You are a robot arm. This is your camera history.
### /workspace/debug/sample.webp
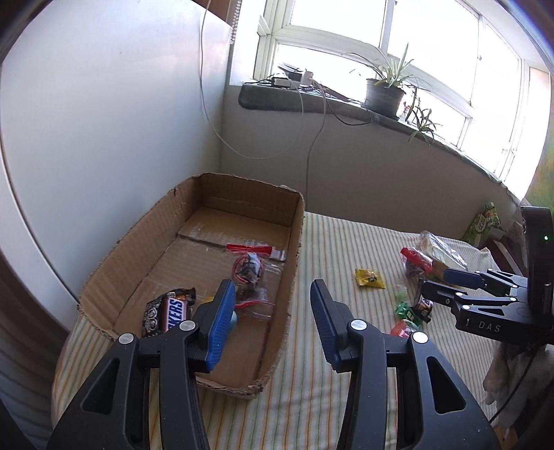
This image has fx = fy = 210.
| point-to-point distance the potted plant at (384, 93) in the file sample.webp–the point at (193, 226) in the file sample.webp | 67.8 cm. |
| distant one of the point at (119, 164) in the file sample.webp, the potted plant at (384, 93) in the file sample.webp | The potted plant at (384, 93) in the file sample.webp. |
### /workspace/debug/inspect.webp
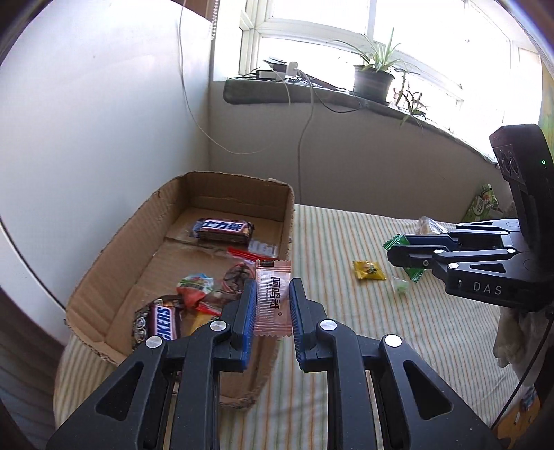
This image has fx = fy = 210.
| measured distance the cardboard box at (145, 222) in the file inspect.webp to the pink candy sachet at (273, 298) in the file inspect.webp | 19.3 cm. |
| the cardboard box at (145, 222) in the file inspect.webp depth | 22.4 cm. |
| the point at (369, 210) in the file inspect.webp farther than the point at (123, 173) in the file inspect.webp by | 48.8 cm. |
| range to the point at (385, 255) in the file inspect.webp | 28.5 cm. |
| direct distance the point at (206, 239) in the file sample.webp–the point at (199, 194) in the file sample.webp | 8.7 cm. |
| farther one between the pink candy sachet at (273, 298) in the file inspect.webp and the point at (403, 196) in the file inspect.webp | The point at (403, 196) in the file inspect.webp. |
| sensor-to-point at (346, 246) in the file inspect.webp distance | 29.4 cm. |
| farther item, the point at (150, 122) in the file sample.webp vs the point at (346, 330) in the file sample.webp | The point at (150, 122) in the file sample.webp. |
